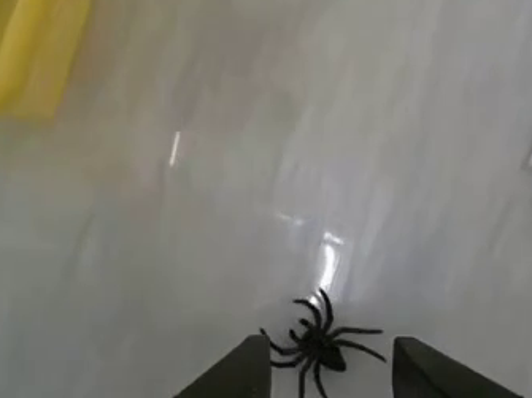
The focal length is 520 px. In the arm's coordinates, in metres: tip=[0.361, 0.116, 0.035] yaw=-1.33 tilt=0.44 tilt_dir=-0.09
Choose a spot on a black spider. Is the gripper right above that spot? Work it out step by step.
Black spider: at (319, 344)
Spot straight below the gripper: (304, 345)
Offset right in the picture ≈ 0.005 m
Offset up in the picture ≈ 0.001 m
Picture right, in the arm's axes = (cos(yaw), sin(yaw)) = (cos(-1.33), sin(-1.33)) = (0.238, -0.971)
Picture up, in the arm's axes = (-sin(yaw), cos(yaw)) = (0.971, 0.238)
Move = offset right × picture right + offset up × picture up = 0.005 × (0.238, -0.971) + 0.001 × (0.971, 0.238) = (0.002, -0.005) m
New position = tip + move = (0.361, 0.116) + (0.002, -0.005) = (0.363, 0.111) m
Distance to move = √(0.002² + (-0.005)²) = 0.005 m
Lined up (within 0.02 m)? 0.005 < 0.02, so yes
